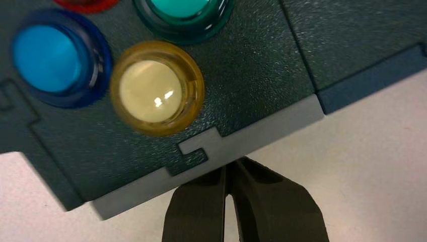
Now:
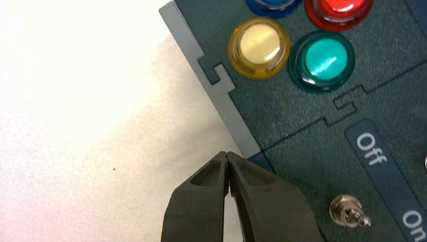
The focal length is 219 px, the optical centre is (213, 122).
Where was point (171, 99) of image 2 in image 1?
out of view
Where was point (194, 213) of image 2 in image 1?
on the gripper
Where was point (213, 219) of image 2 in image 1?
on the gripper
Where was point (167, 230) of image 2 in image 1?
on the gripper
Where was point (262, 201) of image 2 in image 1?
on the gripper
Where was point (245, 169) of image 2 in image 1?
on the gripper
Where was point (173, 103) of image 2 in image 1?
out of view
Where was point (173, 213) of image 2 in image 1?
on the gripper
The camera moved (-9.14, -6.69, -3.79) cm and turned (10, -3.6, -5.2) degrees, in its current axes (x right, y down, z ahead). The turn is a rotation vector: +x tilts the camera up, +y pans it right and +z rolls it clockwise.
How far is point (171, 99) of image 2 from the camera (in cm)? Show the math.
Match in image 1: out of view, so can't triangulate
Depth by eye ≈ 20.8 cm
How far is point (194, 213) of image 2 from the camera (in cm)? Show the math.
Match in image 1: it moves with the camera, so can't triangulate
Depth by eye ≈ 7.1 cm
